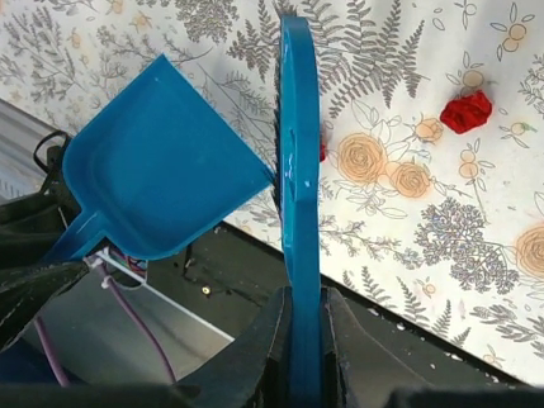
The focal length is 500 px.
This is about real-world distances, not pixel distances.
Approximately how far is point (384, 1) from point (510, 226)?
0.174 m

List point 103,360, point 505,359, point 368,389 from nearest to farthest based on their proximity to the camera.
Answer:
point 368,389 → point 505,359 → point 103,360

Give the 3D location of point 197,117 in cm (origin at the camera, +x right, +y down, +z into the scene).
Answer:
(-5.3, -6.2, 36.6)

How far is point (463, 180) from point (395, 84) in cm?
8.2

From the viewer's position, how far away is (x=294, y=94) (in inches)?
5.91

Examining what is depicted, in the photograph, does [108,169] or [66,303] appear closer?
[108,169]

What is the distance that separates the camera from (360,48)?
34.9 centimetres

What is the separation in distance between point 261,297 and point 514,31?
31.1 cm

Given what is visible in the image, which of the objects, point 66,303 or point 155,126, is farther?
point 66,303

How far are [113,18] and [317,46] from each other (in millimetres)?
202

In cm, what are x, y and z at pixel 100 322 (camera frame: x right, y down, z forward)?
(-22.0, 15.3, 64.7)

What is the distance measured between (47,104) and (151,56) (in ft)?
0.545

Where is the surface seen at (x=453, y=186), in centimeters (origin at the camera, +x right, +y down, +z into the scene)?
(12.9, -1.2, 34.5)

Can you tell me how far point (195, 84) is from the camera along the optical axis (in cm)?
43.5

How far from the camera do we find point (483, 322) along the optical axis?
1.207ft

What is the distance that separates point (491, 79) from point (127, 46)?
31.3 centimetres

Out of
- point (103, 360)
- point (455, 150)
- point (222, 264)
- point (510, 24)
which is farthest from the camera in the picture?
point (103, 360)

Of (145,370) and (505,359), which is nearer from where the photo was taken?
(505,359)

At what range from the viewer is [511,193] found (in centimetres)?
32.6

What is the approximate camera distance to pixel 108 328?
25.27 inches

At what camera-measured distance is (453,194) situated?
13.68 inches

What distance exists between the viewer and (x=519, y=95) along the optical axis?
304mm

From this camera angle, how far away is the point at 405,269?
0.389 meters
